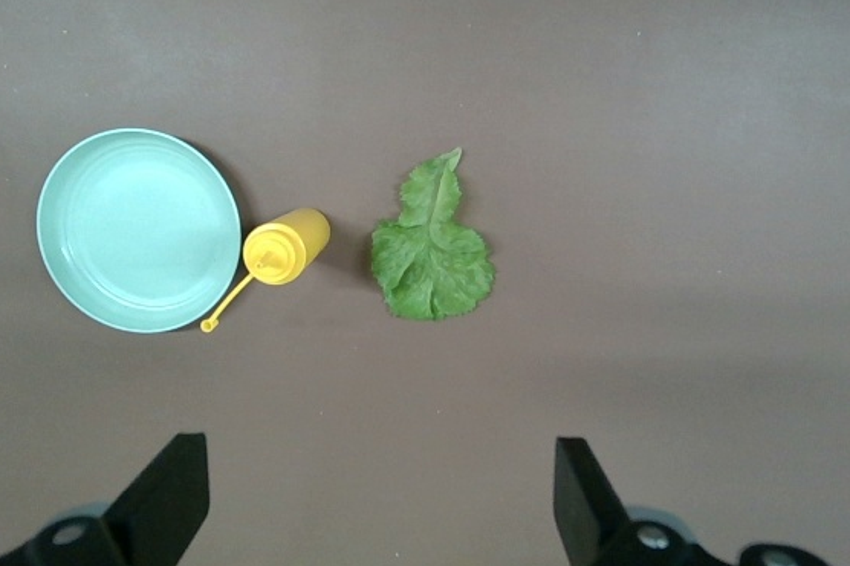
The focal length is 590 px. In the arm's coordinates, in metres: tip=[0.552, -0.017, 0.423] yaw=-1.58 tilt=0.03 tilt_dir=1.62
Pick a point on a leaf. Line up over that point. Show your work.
Leaf: at (433, 269)
Going straight down, the gripper lands at: (422, 246)
Offset right in the image: about 0.010 m
Offset up in the image: about -0.023 m
Image right, in the arm's axes = (cos(yaw), sin(yaw)) = (cos(-1.58), sin(-1.58)) = (-0.009, -1.000)
Image up, in the arm's axes = (-sin(yaw), cos(yaw)) = (1.000, -0.009)
Move = offset right * image right + offset up * image up = 0.010 * (-0.009, -1.000) + (-0.023) * (1.000, -0.009) = (-0.023, -0.010) m
Goal = tip + move = (0.552, -0.017) + (-0.023, -0.010) = (0.529, -0.027) m
Length of the move = sqrt((-0.023)^2 + (-0.010)^2) = 0.025 m
Lined up before moving (within 0.02 m)? 0.025 >= 0.02, so no
